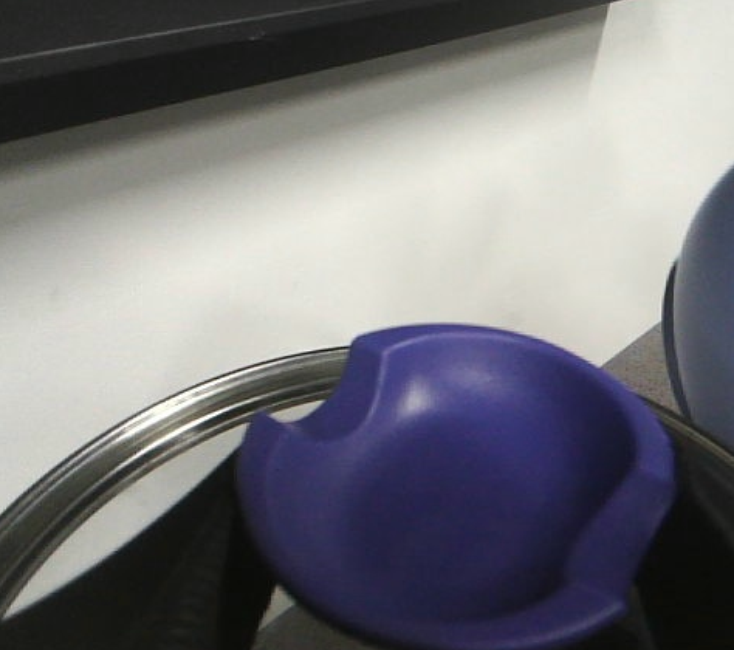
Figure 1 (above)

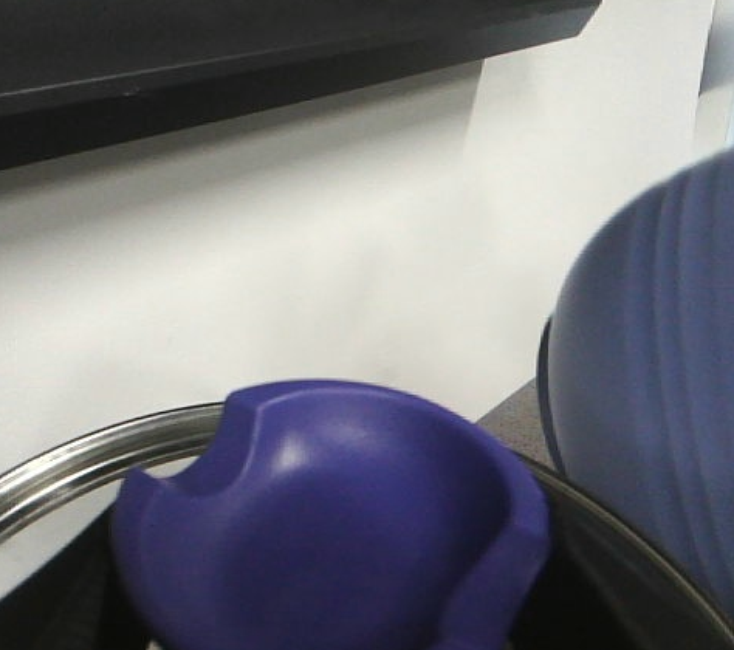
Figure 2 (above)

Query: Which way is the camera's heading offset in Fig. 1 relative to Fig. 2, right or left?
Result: Left.
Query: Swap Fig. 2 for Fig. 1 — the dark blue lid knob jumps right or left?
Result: Right.
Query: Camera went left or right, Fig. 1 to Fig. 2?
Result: Right.
